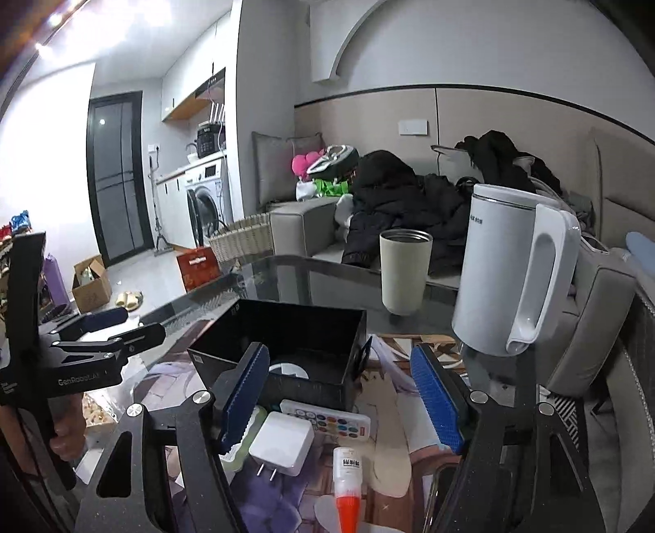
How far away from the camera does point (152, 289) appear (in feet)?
5.174

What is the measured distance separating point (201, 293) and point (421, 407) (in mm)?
504

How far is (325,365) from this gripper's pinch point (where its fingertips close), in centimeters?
18.5

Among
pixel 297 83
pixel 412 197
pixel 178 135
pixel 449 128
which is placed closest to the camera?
pixel 412 197

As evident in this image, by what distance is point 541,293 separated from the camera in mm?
236

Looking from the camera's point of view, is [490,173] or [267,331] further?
[490,173]

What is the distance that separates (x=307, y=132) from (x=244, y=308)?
64.47 inches

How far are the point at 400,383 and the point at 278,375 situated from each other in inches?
5.79

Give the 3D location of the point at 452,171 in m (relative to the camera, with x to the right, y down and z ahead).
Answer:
(0.473, -0.470, 0.894)

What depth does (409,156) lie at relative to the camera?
1247mm

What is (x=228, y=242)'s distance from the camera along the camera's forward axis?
1.149 meters

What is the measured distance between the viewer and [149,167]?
6.875 ft

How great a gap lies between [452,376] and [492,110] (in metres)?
1.446

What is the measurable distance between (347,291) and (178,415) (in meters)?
0.452

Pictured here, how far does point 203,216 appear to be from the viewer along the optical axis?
144.1 cm

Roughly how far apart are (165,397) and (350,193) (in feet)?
3.774

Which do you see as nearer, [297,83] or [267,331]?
[267,331]

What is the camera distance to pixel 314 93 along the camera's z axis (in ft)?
4.571

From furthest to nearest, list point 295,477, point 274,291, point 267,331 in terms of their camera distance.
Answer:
point 274,291 > point 267,331 > point 295,477

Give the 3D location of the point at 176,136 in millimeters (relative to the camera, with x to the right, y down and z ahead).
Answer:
(-2032, -1847, 2231)

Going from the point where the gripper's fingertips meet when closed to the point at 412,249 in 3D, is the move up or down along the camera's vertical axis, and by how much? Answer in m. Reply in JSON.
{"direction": "up", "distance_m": 0.085}

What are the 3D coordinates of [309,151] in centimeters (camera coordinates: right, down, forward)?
(-19.1, -84.4, 142.6)

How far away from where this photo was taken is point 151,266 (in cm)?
206.0

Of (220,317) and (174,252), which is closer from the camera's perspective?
(220,317)

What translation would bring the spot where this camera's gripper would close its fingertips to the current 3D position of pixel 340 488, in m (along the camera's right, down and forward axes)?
(0.000, 0.122, 0.019)

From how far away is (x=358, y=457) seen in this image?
0.178 meters

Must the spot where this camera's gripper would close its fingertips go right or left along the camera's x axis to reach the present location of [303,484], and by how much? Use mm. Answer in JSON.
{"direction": "left", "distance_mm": 32}
